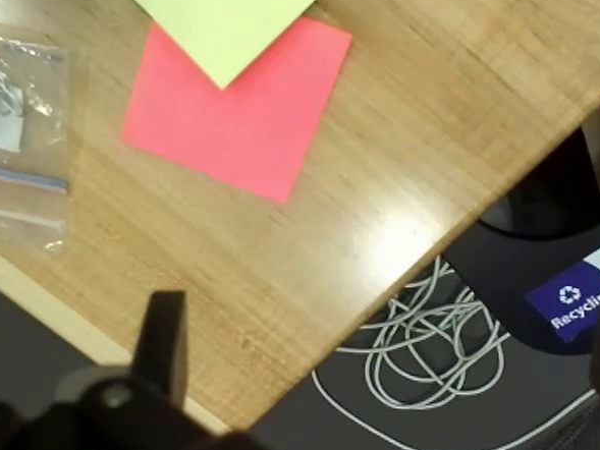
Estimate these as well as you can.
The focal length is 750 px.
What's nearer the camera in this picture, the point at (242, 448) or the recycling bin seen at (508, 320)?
The point at (242, 448).

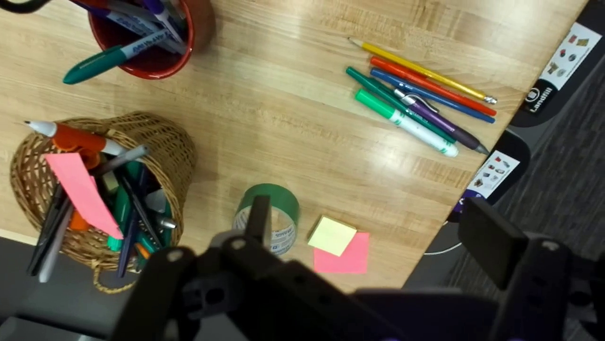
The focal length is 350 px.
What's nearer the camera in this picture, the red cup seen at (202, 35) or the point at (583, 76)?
The red cup seen at (202, 35).

